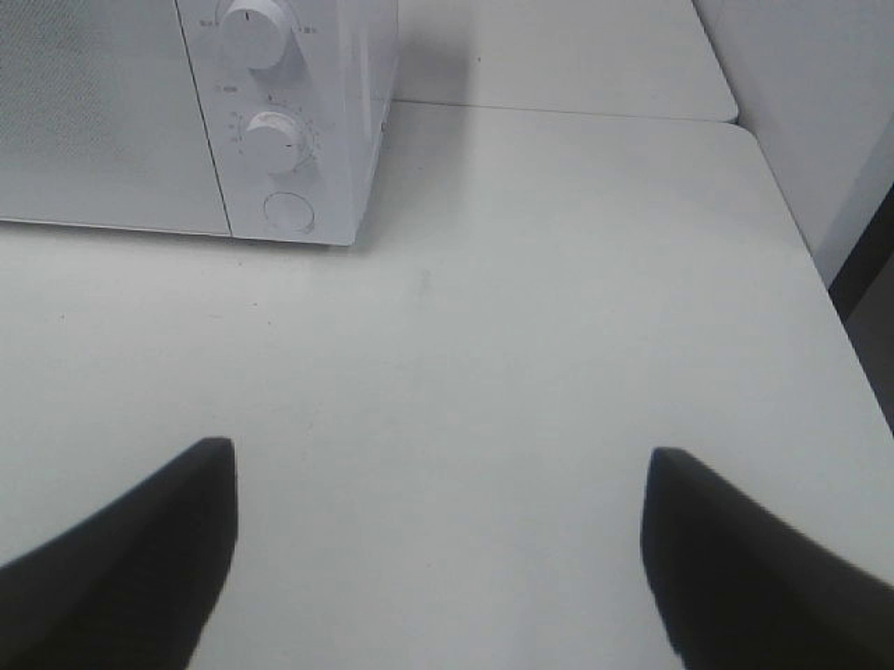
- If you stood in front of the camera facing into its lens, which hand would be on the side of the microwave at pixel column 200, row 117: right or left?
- right
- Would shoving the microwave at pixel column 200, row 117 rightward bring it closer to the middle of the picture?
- yes
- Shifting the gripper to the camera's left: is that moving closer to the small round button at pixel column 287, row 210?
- yes
